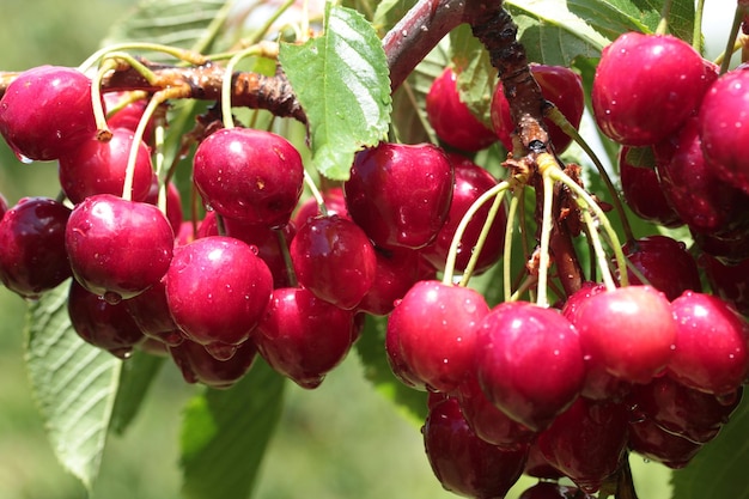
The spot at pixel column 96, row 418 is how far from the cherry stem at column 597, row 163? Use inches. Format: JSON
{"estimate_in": 8.0}
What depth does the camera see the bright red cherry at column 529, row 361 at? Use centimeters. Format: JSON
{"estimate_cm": 27.6}
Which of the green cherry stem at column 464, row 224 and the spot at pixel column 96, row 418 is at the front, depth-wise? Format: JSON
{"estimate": "green cherry stem at column 464, row 224"}
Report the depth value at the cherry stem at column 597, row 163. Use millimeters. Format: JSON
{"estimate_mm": 322}
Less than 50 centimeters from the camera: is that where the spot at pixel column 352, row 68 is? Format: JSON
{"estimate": true}
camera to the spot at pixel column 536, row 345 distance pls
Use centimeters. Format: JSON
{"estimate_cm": 27.6}
